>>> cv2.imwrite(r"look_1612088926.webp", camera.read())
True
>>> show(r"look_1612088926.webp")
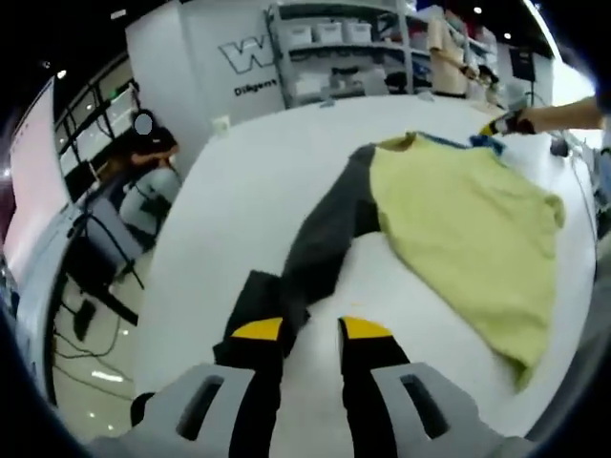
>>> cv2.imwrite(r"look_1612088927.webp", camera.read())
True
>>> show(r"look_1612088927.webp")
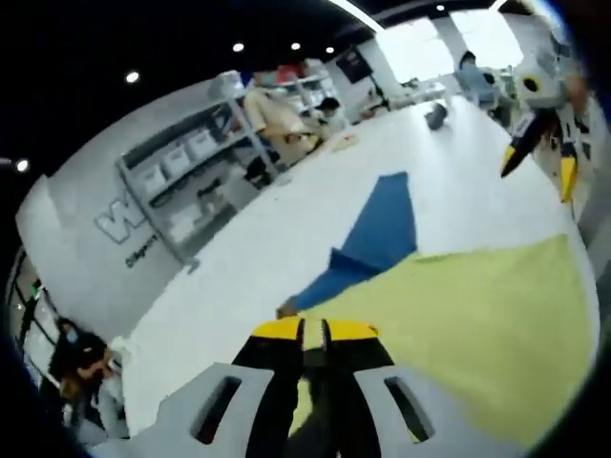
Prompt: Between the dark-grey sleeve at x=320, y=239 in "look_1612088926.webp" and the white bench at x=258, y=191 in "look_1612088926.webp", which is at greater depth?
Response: the white bench

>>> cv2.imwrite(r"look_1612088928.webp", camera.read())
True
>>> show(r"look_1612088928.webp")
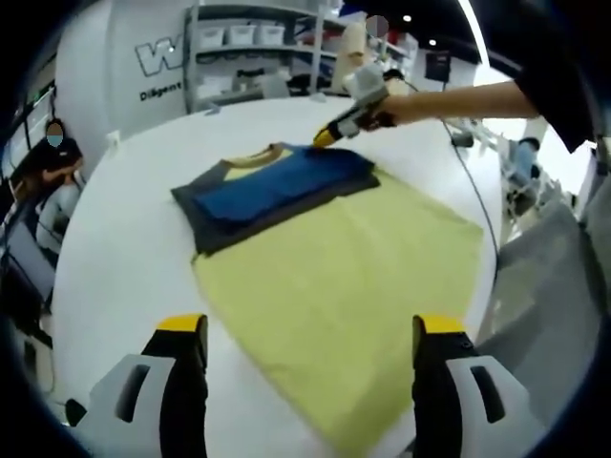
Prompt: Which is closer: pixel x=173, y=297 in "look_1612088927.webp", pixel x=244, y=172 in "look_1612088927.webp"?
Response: pixel x=173, y=297 in "look_1612088927.webp"

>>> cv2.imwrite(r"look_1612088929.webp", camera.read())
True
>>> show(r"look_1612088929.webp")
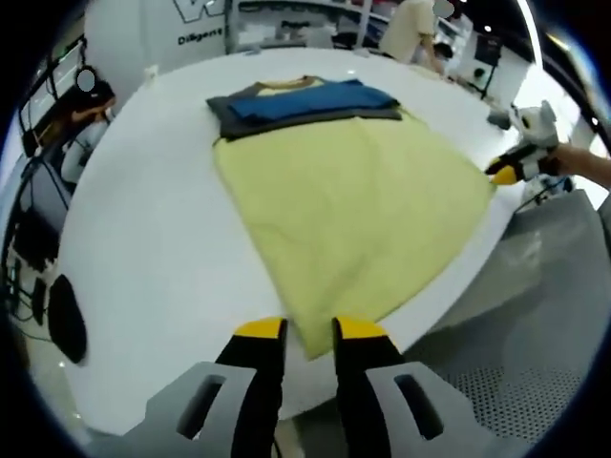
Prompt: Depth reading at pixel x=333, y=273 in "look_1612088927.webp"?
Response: about 32.0 centimetres

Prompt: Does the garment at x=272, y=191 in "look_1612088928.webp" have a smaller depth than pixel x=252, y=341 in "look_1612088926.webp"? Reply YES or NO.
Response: NO

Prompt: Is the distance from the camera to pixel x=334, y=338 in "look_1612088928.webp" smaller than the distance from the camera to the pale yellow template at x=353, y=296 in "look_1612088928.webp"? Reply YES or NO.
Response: YES

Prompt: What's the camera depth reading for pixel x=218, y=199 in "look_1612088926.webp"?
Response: about 33.8 centimetres

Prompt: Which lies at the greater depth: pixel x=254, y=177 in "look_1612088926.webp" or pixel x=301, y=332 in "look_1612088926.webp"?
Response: pixel x=254, y=177 in "look_1612088926.webp"

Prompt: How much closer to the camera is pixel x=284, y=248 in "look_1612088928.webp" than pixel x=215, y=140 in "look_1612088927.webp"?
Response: 233.6 centimetres

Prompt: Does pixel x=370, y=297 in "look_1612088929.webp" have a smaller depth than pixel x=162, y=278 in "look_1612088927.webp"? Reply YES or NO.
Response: YES

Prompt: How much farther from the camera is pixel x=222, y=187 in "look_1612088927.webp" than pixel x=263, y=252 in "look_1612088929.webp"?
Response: 170.5 centimetres

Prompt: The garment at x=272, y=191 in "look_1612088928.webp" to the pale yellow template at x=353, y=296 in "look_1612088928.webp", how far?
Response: about 18.0 centimetres

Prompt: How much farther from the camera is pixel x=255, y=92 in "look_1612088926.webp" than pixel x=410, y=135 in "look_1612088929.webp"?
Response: 173.4 centimetres

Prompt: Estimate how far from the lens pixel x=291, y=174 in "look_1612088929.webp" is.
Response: about 19.6 centimetres

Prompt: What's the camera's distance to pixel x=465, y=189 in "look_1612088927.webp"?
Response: about 31.2 centimetres

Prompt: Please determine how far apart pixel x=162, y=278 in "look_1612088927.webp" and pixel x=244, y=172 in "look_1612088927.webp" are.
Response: about 170.1 centimetres

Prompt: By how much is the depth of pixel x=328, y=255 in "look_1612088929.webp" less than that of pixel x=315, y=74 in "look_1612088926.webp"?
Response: 163.1 centimetres

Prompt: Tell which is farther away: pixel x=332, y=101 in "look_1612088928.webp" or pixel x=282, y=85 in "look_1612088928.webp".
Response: pixel x=282, y=85 in "look_1612088928.webp"

